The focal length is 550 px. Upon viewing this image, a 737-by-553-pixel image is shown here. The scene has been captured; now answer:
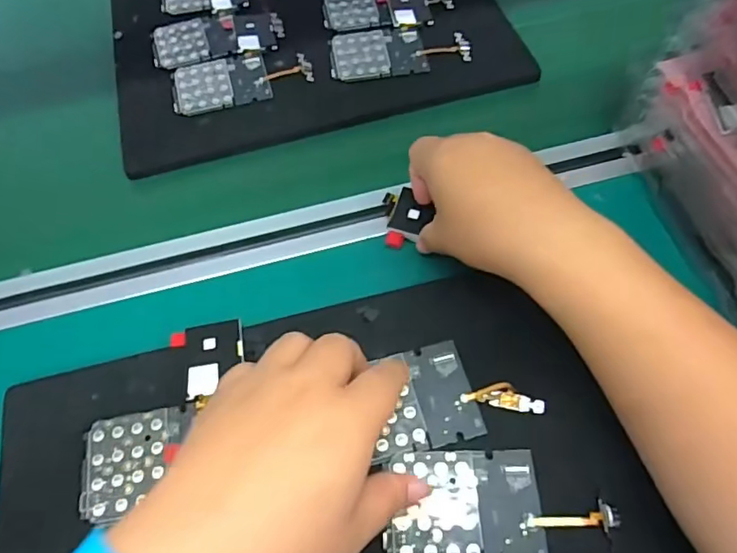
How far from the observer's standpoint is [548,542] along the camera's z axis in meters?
0.287

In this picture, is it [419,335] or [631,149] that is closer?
[419,335]

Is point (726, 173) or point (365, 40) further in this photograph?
point (365, 40)

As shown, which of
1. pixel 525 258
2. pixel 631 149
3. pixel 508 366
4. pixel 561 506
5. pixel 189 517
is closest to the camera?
pixel 189 517

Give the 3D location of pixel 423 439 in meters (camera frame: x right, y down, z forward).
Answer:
(0.030, 0.090, 0.308)

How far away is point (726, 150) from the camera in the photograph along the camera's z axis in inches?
13.12

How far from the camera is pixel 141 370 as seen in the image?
0.332 metres

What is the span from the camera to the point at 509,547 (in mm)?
285

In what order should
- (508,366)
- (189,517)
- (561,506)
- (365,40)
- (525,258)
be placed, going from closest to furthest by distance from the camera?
(189,517) → (525,258) → (561,506) → (508,366) → (365,40)

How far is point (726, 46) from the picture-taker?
0.323 meters

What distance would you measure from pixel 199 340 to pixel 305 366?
4.80 inches

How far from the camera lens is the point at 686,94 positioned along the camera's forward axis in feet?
1.152

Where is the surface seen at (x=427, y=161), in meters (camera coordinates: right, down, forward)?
(0.033, -0.066, 0.313)

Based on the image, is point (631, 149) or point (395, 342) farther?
point (631, 149)

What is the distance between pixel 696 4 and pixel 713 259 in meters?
0.156

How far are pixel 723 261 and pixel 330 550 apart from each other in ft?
0.978

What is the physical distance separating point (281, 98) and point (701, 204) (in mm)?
315

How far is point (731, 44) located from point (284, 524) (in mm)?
345

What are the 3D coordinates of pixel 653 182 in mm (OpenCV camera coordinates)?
(199, -66, 393)

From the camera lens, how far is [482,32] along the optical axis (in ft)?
1.566

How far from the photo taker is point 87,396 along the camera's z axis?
0.322 meters

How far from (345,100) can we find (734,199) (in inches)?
11.01

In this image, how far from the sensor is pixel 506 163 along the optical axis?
28.3cm
